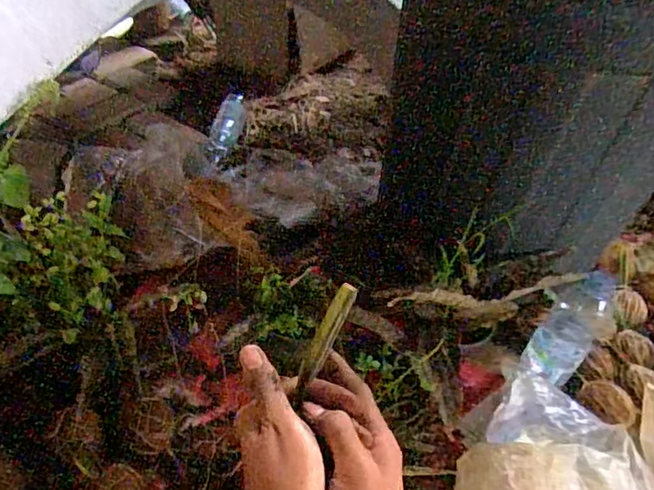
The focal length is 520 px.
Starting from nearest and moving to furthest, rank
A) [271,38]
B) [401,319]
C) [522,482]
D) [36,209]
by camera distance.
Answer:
[522,482] < [36,209] < [401,319] < [271,38]

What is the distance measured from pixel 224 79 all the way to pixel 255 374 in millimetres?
1260

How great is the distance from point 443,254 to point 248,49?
978mm

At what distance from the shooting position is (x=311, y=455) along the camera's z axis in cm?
30.6

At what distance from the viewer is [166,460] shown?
680 millimetres

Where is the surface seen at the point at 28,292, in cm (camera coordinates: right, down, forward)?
(-37.3, 6.0, 61.2)

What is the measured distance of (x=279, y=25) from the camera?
1.417 meters

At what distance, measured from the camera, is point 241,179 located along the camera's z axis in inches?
43.21

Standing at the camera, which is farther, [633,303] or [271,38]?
[271,38]

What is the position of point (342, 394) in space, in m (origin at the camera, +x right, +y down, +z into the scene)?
(0.008, 0.095, 0.338)

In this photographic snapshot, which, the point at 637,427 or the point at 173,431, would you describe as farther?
the point at 637,427

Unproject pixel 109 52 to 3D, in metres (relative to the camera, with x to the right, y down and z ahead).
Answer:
(-0.624, -0.552, 1.422)

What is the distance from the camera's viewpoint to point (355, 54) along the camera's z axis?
1469 mm

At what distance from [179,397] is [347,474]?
0.473 meters

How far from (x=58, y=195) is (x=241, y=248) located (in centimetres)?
28.6

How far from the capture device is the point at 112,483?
625mm

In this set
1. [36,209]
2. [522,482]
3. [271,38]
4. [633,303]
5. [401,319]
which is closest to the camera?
[522,482]

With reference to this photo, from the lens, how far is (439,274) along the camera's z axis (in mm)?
784

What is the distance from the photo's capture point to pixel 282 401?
318 millimetres

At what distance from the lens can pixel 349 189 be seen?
43.47 inches

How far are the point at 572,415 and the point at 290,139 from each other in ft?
2.677

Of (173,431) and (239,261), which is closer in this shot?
(173,431)

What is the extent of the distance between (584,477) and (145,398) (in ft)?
1.789
